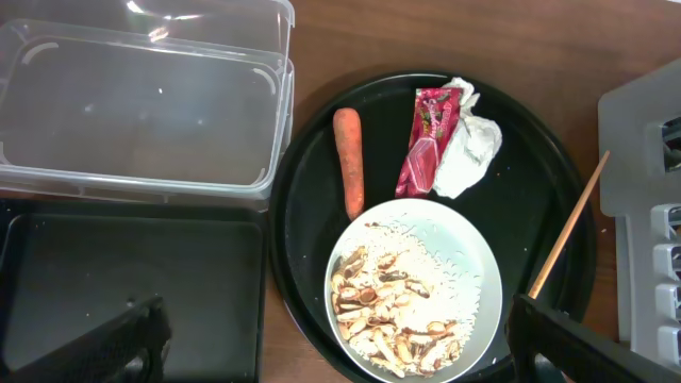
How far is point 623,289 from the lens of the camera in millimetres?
393

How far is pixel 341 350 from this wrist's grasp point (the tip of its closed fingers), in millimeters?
275

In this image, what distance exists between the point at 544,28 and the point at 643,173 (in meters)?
0.24

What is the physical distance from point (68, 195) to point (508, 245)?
0.48m

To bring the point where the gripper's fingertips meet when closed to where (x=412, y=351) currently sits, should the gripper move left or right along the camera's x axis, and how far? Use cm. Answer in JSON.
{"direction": "right", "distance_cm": 7.1}

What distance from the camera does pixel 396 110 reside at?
16.40 inches

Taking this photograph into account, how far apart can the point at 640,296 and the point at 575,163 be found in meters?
0.17

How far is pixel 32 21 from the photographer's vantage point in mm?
389

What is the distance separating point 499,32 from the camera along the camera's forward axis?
467 millimetres

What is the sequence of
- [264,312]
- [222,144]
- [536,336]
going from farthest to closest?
1. [222,144]
2. [264,312]
3. [536,336]

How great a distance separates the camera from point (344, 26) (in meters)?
0.44

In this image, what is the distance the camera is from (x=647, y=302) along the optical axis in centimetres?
35.7

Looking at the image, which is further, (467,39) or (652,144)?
(467,39)

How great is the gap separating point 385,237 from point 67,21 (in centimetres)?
43.9

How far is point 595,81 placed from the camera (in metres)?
0.47

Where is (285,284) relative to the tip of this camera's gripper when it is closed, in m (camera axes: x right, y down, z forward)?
(-0.055, 0.059, 0.254)

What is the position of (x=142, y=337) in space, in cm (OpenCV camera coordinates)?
(-4.8, 3.5, 8.2)

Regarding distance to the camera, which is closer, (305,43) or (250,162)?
(250,162)

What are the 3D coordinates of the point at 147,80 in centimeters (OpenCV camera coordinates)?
(-22.2, -12.9, 39.3)

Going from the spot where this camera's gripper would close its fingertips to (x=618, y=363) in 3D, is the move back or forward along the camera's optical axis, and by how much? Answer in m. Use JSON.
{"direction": "back", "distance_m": 0.035}

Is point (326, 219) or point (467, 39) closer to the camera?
point (326, 219)

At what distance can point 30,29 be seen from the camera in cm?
38.8

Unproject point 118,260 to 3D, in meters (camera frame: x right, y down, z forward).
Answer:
(-0.224, 0.068, 0.345)

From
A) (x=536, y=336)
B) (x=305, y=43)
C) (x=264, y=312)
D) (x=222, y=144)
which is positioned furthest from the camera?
(x=305, y=43)

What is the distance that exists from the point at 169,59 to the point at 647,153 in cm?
55.4

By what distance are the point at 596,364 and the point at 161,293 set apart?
1.202 feet

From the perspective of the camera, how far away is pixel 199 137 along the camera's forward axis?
1.264 feet
